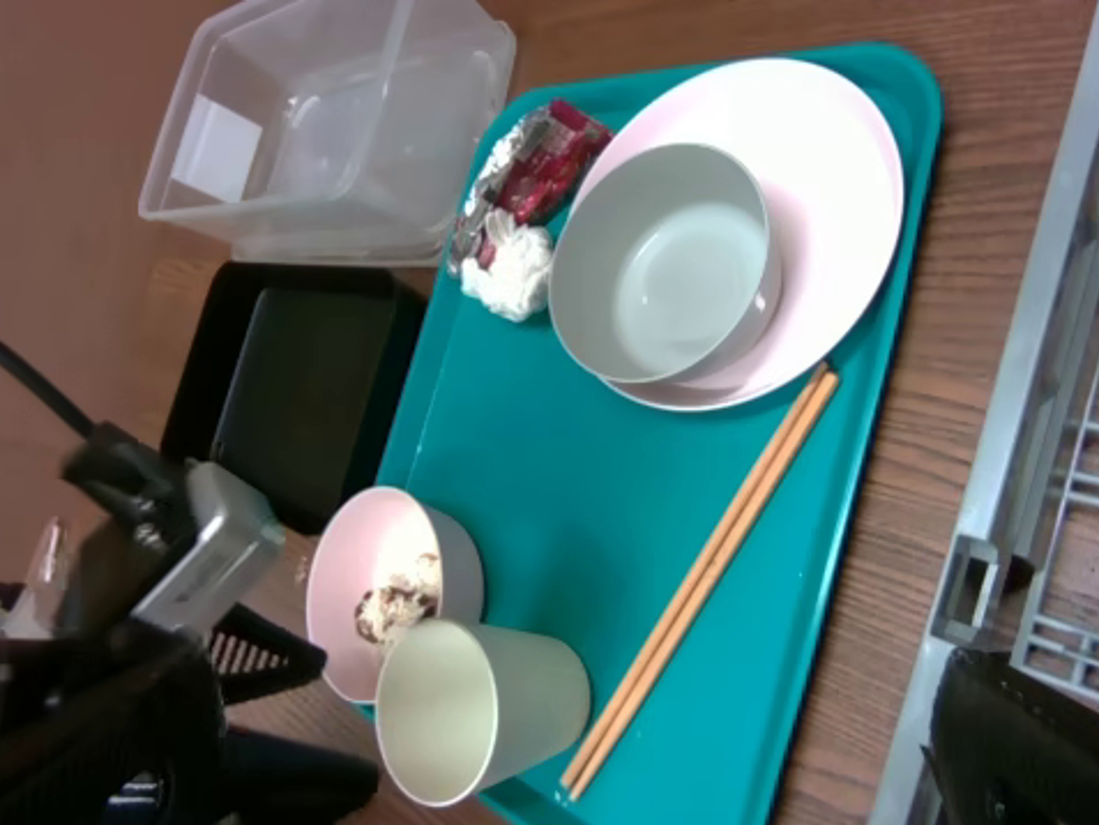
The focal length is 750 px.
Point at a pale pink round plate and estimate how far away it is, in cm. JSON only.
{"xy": [777, 111], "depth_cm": 37.4}
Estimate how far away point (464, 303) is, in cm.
50.6
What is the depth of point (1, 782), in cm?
6.1
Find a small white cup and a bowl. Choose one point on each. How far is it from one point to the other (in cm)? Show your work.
Small white cup: at (466, 710), depth ≈ 34.5 cm
Bowl: at (664, 277), depth ≈ 40.3 cm
Gap in the image plane ≈ 23.2 cm
Depth gap = 40.3 − 34.5 = 5.8 cm
Total distance = √(gap in the image plane² + depth gap²) = √(23.2² + 5.8²) = 23.9 cm
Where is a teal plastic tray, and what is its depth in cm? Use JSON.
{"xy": [584, 480], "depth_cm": 41.2}
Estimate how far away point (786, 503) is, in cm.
34.0
